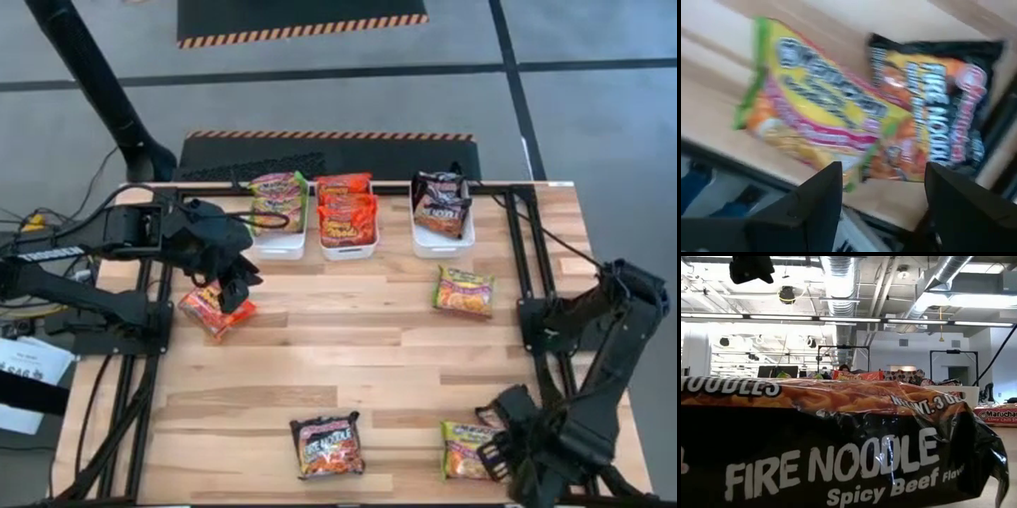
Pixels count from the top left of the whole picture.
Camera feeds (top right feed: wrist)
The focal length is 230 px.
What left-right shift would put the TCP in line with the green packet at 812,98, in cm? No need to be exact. left by 5
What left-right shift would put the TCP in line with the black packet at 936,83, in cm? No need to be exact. right by 6
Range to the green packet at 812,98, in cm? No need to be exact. 19
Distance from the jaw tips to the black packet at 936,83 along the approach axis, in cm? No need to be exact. 12
